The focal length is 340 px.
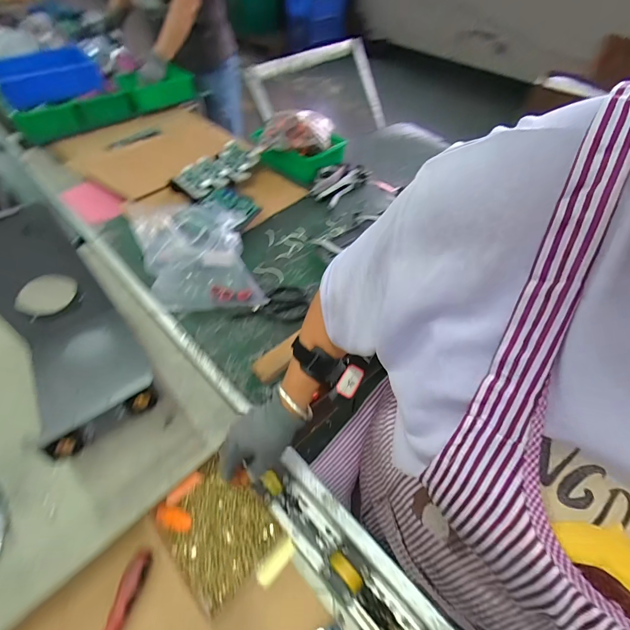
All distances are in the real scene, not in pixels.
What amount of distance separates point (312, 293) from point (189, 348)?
25.8cm

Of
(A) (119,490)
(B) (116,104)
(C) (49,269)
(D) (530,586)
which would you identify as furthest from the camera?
(B) (116,104)

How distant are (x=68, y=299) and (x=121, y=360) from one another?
157 mm

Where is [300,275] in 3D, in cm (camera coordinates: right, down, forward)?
(-3.1, -8.6, 73.0)

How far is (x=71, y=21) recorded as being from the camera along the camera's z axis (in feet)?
4.70

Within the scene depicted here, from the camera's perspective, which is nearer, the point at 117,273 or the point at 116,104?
the point at 117,273

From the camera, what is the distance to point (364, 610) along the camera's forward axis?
0.43 m

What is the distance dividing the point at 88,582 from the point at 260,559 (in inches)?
9.92

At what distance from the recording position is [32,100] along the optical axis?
1051 mm

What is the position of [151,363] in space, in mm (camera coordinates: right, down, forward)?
(-286, 86, 592)

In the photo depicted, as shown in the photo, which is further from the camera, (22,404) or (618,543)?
(22,404)

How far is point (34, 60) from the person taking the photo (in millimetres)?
1082

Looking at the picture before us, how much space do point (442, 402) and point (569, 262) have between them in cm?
10.4

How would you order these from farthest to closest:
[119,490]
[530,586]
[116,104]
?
[116,104] → [119,490] → [530,586]

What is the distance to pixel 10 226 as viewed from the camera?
1.578ft

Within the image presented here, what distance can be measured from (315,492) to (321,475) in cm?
6.5

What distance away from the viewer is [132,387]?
422mm

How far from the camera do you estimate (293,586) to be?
0.47m

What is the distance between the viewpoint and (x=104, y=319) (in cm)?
61.4

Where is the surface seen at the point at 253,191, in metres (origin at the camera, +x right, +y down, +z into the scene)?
(-0.160, -0.323, 0.884)

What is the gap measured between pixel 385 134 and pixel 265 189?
982 mm

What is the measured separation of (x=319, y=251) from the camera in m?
0.75

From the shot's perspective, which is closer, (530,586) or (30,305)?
(530,586)
